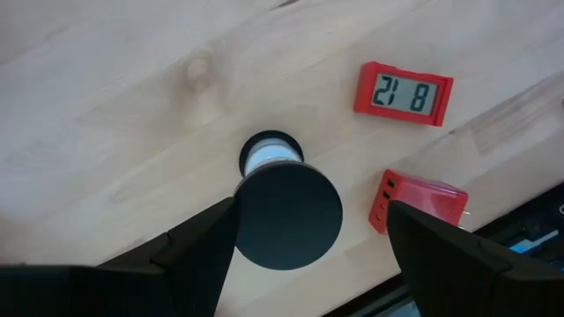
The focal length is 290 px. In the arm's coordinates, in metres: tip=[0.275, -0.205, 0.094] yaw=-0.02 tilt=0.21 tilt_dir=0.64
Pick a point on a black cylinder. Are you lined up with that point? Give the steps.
Black cylinder: pixel (289, 216)
Spot straight below the gripper: (310, 210)
Offset right in the image: about -0.008 m
Offset up in the image: about -0.002 m
Image right, in the arm's axes = (cos(yaw), sin(yaw)) = (cos(-0.02), sin(-0.02)) = (1.000, -0.020)
Image up, in the arm's axes = (-sin(yaw), cos(yaw)) = (0.020, 1.000)
Move = offset right * image right + offset up * image up = -0.008 * (1.000, -0.020) + (-0.002) * (0.020, 1.000) = (-0.008, -0.002) m
Goal = tip + move = (0.275, -0.205) + (-0.008, -0.002) = (0.267, -0.207) m
Distance to move = sqrt((-0.008)^2 + (-0.002)^2) = 0.008 m
Lined up (within 0.02 m)? 0.008 < 0.02, so yes
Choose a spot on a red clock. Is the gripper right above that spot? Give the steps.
Red clock: pixel (404, 93)
Spot straight below the gripper: (310, 210)
Offset right in the image: about 0.087 m
Offset up in the image: about 0.045 m
Image right, in the arm's axes = (cos(yaw), sin(yaw)) = (cos(-0.02), sin(-0.02)) = (1.000, -0.020)
Image up, in the arm's axes = (-sin(yaw), cos(yaw)) = (0.020, 1.000)
Move = offset right * image right + offset up * image up = 0.087 * (1.000, -0.020) + 0.045 * (0.020, 1.000) = (0.088, 0.043) m
Goal = tip + move = (0.275, -0.205) + (0.088, 0.043) = (0.363, -0.162) m
Distance to move = sqrt(0.088^2 + 0.043^2) = 0.098 m
Lined up (within 0.02 m)? 0.098 >= 0.02, so no
